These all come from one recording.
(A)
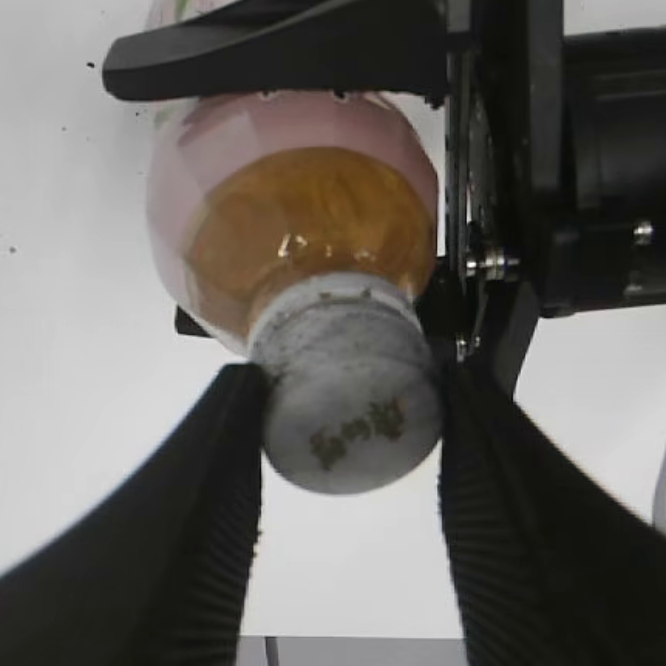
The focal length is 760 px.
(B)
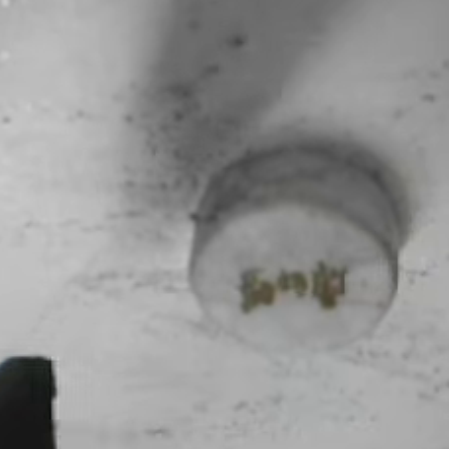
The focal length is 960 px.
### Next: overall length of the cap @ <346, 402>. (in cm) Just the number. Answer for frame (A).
3.6

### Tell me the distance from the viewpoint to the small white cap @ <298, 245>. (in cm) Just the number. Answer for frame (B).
12.7

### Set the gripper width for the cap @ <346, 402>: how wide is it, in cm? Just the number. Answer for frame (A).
2.5

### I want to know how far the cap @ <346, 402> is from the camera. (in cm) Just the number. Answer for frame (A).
10.9

